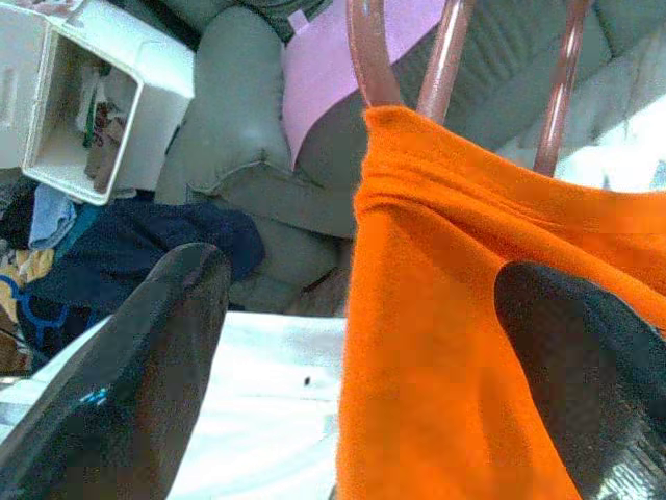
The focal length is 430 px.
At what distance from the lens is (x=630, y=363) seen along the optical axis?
0.062 m

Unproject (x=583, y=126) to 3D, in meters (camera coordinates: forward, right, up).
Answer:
(0.911, 0.541, 0.267)

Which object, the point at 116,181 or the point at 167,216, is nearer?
the point at 167,216

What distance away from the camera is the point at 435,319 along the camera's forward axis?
0.110 meters

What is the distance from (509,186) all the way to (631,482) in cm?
7.3

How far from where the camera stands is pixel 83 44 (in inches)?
34.99

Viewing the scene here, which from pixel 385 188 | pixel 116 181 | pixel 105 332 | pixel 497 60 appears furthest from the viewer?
pixel 116 181

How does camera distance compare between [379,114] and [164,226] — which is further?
[164,226]

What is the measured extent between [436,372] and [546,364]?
0.031m

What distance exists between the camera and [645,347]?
0.208 feet

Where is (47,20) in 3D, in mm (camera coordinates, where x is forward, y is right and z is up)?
(867, -597, 473)

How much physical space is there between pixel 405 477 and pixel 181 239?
780mm

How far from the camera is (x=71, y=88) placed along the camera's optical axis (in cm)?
108.5

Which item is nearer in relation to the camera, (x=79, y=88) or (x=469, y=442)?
(x=469, y=442)

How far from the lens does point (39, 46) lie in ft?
2.906

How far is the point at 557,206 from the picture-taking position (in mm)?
118

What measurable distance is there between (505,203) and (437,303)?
3.3cm

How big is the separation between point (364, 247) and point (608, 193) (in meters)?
0.076

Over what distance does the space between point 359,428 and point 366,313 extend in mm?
27

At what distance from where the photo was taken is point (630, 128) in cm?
84.5

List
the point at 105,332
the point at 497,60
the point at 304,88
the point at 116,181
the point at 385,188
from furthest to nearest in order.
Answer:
the point at 116,181, the point at 304,88, the point at 497,60, the point at 385,188, the point at 105,332

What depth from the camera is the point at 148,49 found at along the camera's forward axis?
1.050 meters

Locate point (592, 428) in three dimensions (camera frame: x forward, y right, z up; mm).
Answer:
(70, 43, -30)
